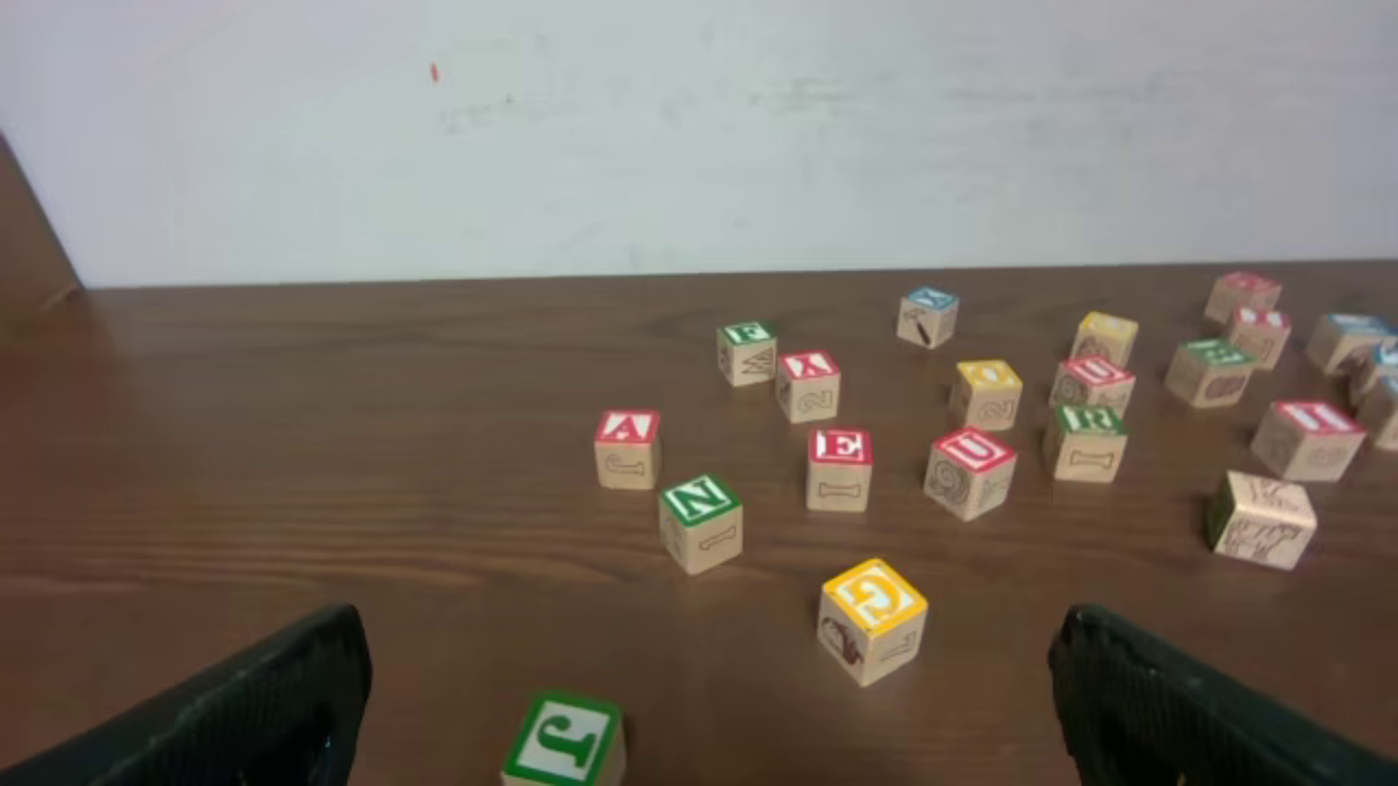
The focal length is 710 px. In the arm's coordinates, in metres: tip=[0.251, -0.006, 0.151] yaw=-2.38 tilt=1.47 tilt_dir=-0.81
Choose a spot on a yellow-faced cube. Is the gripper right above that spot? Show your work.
Yellow-faced cube: at (988, 389)
Spot straight below the gripper: below the image
Offset right in the image ≈ 0.158 m
Offset up in the image ≈ 0.277 m
Image right, in the arm's axes = (cos(yaw), sin(yaw)) = (cos(-2.38), sin(-2.38)) = (-0.724, -0.690)
Image up, in the arm's axes = (-sin(yaw), cos(yaw)) = (0.690, -0.724)
Move = offset right * image right + offset up * image up = 0.158 * (-0.724, -0.690) + 0.277 * (0.690, -0.724) = (0.077, -0.310) m
Goal = tip + move = (0.251, -0.006) + (0.077, -0.310) = (0.328, -0.316) m
Length of the move = sqrt(0.077^2 + (-0.310)^2) = 0.319 m
Lined up (within 0.02 m)? 0.319 >= 0.02, so no
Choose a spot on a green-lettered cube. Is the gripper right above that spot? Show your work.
Green-lettered cube: at (702, 505)
Spot straight below the gripper: below the image
Offset right in the image ≈ -0.002 m
Offset up in the image ≈ 0.182 m
Image right, in the arm's axes = (cos(yaw), sin(yaw)) = (cos(-2.38), sin(-2.38)) = (-0.724, -0.690)
Image up, in the arm's axes = (-sin(yaw), cos(yaw)) = (0.690, -0.724)
Move = offset right * image right + offset up * image up = -0.002 * (-0.724, -0.690) + 0.182 * (0.690, -0.724) = (0.127, -0.130) m
Goal = tip + move = (0.251, -0.006) + (0.127, -0.130) = (0.378, -0.136) m
Length of the move = sqrt(0.127^2 + (-0.130)^2) = 0.182 m
Lined up (within 0.02 m)? 0.182 >= 0.02, so no
